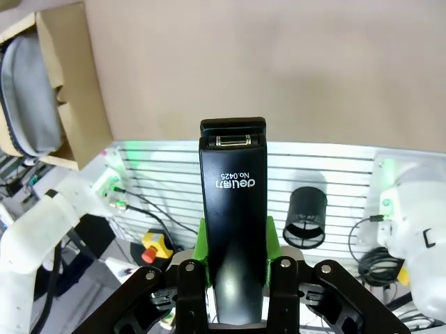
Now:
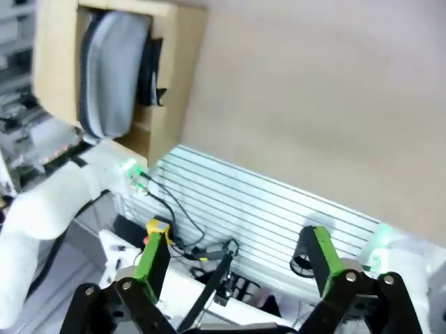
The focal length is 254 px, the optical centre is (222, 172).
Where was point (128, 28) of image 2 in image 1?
[29, 48]
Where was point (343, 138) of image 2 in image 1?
[255, 57]
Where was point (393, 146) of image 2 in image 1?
[320, 40]
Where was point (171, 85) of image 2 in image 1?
[64, 80]
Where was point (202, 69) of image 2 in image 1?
[100, 56]
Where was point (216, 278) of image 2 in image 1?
hidden
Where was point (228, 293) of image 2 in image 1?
hidden
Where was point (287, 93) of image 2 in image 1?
[176, 38]
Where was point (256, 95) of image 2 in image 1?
[150, 56]
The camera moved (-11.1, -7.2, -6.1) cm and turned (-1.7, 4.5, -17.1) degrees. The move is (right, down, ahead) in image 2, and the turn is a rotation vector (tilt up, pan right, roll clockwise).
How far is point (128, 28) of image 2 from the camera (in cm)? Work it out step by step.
Same point in image 1: (29, 48)
Lens distortion: too large to triangulate
Depth ~ 30.4 cm
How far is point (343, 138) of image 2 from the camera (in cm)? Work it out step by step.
Same point in image 1: (255, 57)
Lens distortion: too large to triangulate
Depth ~ 31.4 cm
